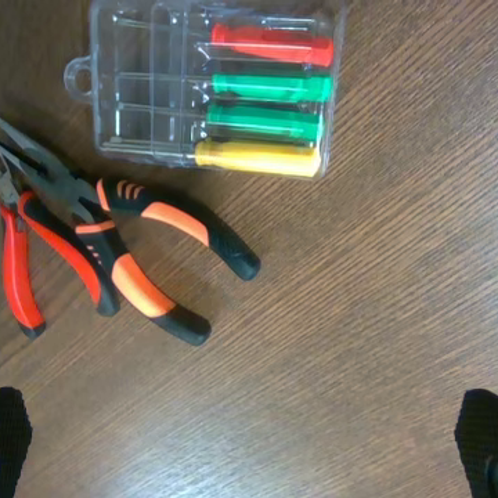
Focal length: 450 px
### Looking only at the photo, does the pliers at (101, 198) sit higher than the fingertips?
yes

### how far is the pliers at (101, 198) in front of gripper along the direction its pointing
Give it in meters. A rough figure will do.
0.15

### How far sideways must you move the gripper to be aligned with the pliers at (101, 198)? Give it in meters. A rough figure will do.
0.07 to the left

